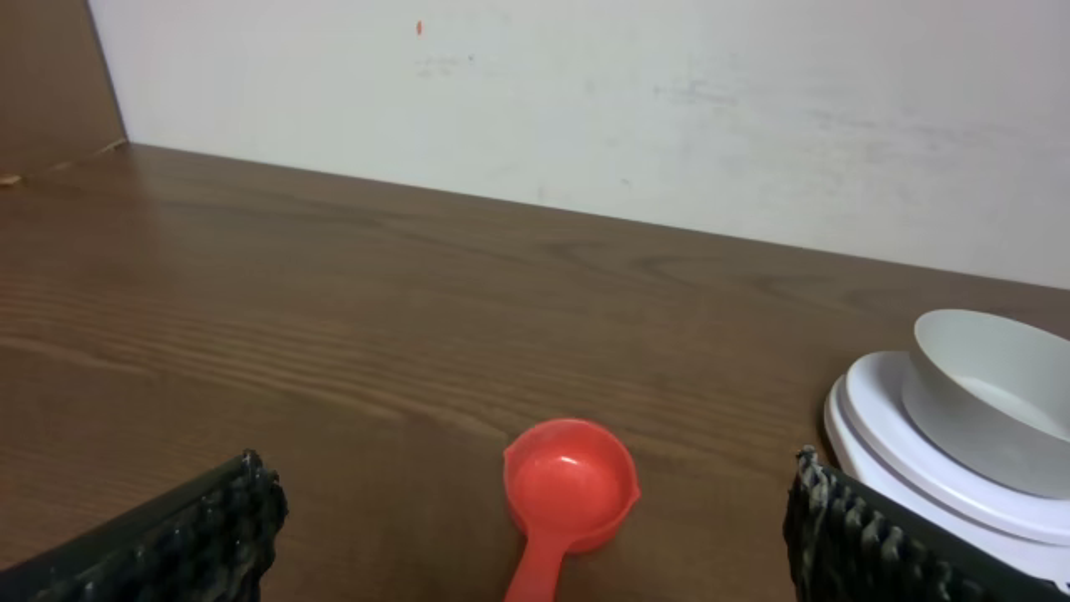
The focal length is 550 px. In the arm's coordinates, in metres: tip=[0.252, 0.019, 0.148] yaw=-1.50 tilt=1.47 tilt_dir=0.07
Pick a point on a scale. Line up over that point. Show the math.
Scale: pixel (1012, 524)
Going straight down, the gripper lands: below the image
Error right in the image ≈ 0.252 m
Error up in the image ≈ 0.108 m
Image right, in the arm's axes = (cos(yaw), sin(yaw)) = (cos(-1.50), sin(-1.50)) = (0.071, -0.997)
Image up, in the arm's axes = (-sin(yaw), cos(yaw)) = (0.997, 0.071)
Move = error right × image right + error up × image up = 0.252 × (0.071, -0.997) + 0.108 × (0.997, 0.071) = (0.126, -0.244) m
New position = tip + move = (0.252, 0.019) + (0.126, -0.244) = (0.378, -0.225) m
Length of the move = √(0.126² + (-0.244)²) = 0.275 m
Lined up to begin with (within 0.02 m)? 0.275 ≥ 0.02, so no
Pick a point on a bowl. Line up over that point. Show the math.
Bowl: pixel (987, 378)
Going straight down, the gripper lands: below the image
Error right in the image ≈ 0.303 m
Error up in the image ≈ 0.208 m
Image right, in the arm's axes = (cos(yaw), sin(yaw)) = (cos(-1.50), sin(-1.50)) = (0.071, -0.997)
Image up, in the arm's axes = (-sin(yaw), cos(yaw)) = (0.997, 0.071)
Move = error right × image right + error up × image up = 0.303 × (0.071, -0.997) + 0.208 × (0.997, 0.071) = (0.229, -0.287) m
New position = tip + move = (0.252, 0.019) + (0.229, -0.287) = (0.481, -0.268) m
Length of the move = √(0.229² + (-0.287)²) = 0.367 m
Lined up to begin with (within 0.02 m)? 0.367 ≥ 0.02, so no
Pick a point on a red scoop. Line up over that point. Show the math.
Red scoop: pixel (570, 469)
Going straight down, the gripper lands: below the image
Error right in the image ≈ 0.035 m
Error up in the image ≈ 0.144 m
Image right, in the arm's axes = (cos(yaw), sin(yaw)) = (cos(-1.50), sin(-1.50)) = (0.071, -0.997)
Image up, in the arm's axes = (-sin(yaw), cos(yaw)) = (0.997, 0.071)
Move = error right × image right + error up × image up = 0.035 × (0.071, -0.997) + 0.144 × (0.997, 0.071) = (0.146, -0.025) m
New position = tip + move = (0.252, 0.019) + (0.146, -0.025) = (0.398, -0.006) m
Length of the move = √(0.146² + (-0.025)²) = 0.148 m
Lined up to begin with (within 0.02 m)? 0.148 ≥ 0.02, so no
